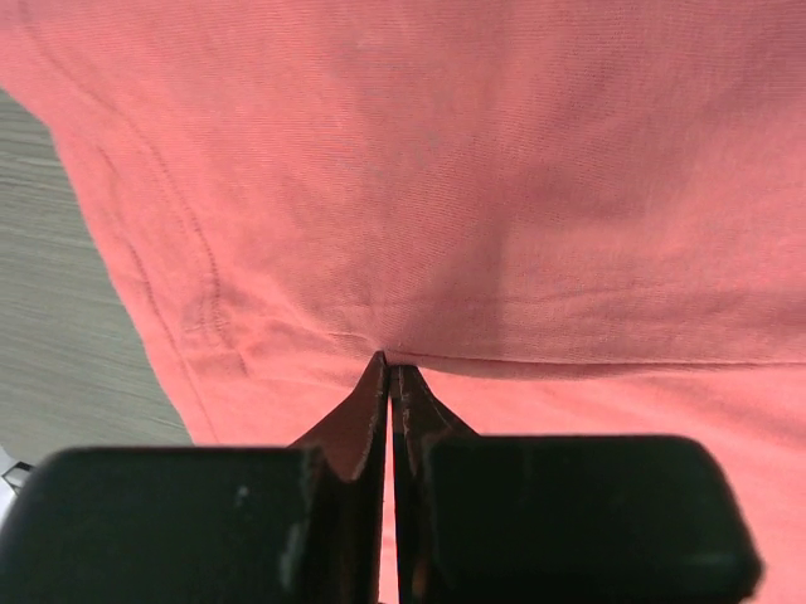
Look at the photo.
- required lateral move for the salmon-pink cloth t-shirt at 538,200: Right.
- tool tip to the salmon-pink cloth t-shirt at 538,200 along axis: 2.2 cm.
